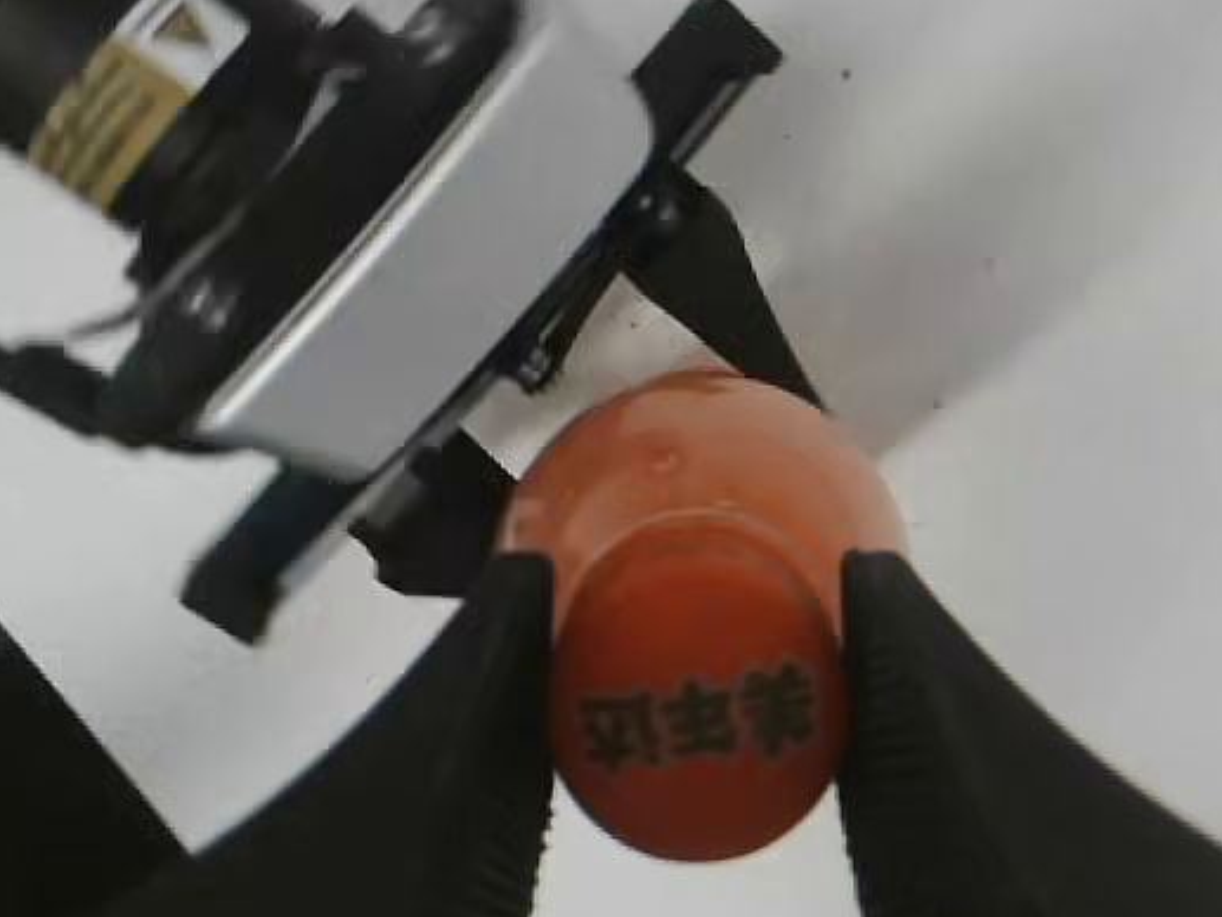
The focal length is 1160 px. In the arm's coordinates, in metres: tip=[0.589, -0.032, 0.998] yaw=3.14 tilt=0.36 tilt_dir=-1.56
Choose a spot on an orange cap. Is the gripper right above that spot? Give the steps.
Orange cap: pixel (696, 705)
Going straight down, the gripper lands at: (700, 646)
Gap right in the picture ≈ -0.001 m
Gap up in the picture ≈ 0.000 m
Picture right, in the arm's axes = (cos(yaw), sin(yaw)) = (cos(3.14), sin(3.14)) = (-1.000, 0.002)
Picture up, in the arm's axes = (-sin(yaw), cos(yaw)) = (-0.002, -1.000)
Move = gap right × picture right + gap up × picture up = -0.001 × (-1.000, 0.002) + 0.000 × (-0.002, -1.000) = (0.001, 0.000) m
Target = tip + move = (0.589, -0.032) + (0.001, 0.000) = (0.590, -0.032) m
Distance to move = √(0.001² + 0.000²) = 0.001 m
Lined up (within 0.02 m)? 0.001 < 0.02, so yes
